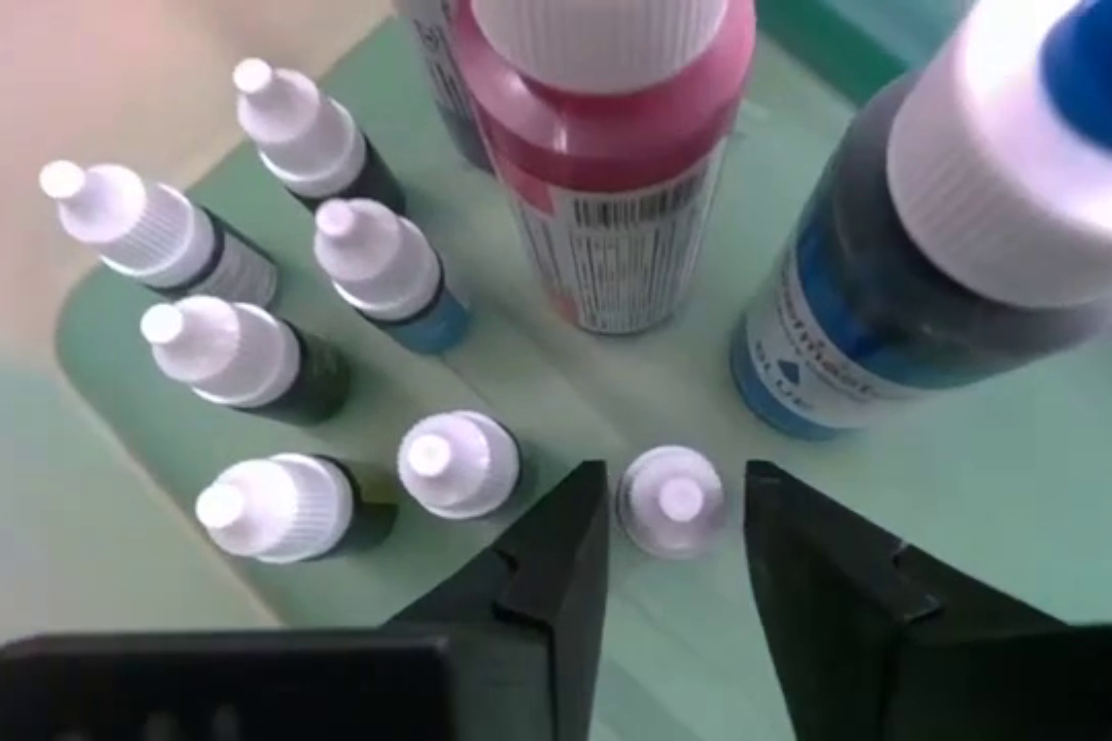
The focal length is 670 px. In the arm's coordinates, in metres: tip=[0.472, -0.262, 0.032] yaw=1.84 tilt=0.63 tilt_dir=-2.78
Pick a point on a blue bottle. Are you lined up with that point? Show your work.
Blue bottle: pixel (956, 227)
Spot straight below the gripper: (683, 487)
Error right in the image ≈ 0.023 m
Error up in the image ≈ 0.017 m
Image right, in the arm's axes = (cos(yaw), sin(yaw)) = (cos(1.84), sin(1.84)) = (-0.266, 0.964)
Image up, in the arm's axes = (-sin(yaw), cos(yaw)) = (-0.964, -0.266)
Move = error right × image right + error up × image up = 0.023 × (-0.266, 0.964) + 0.017 × (-0.964, -0.266) = (-0.023, 0.018) m
Target = tip + move = (0.472, -0.262) + (-0.023, 0.018) = (0.449, -0.244) m
Length of the move = √((-0.023)² + 0.018²) = 0.029 m
Lined up (within 0.02 m)? 0.029 ≥ 0.02, so no
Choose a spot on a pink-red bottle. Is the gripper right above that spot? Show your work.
Pink-red bottle: pixel (606, 143)
Spot straight below the gripper: (683, 487)
Error right in the image ≈ -0.009 m
Error up in the image ≈ 0.032 m
Image right, in the arm's axes = (cos(yaw), sin(yaw)) = (cos(1.84), sin(1.84)) = (-0.266, 0.964)
Image up, in the arm's axes = (-sin(yaw), cos(yaw)) = (-0.964, -0.266)
Move = error right × image right + error up × image up = -0.009 × (-0.266, 0.964) + 0.032 × (-0.964, -0.266) = (-0.028, -0.017) m
Target = tip + move = (0.472, -0.262) + (-0.028, -0.017) = (0.444, -0.279) m
Length of the move = √((-0.028)² + (-0.017)²) = 0.033 m
Lined up (within 0.02 m)? 0.033 ≥ 0.02, so no
